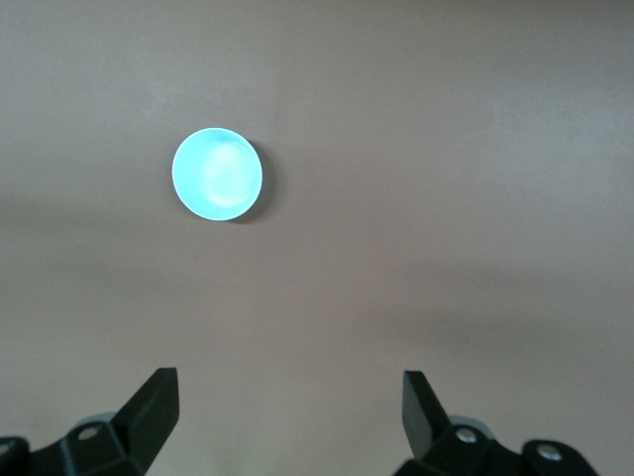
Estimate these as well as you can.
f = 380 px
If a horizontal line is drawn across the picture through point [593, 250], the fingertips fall below it.
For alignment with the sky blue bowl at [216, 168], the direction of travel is left.
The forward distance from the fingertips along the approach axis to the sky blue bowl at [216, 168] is 38.7cm.
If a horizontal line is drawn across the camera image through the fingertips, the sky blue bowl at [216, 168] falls above it.
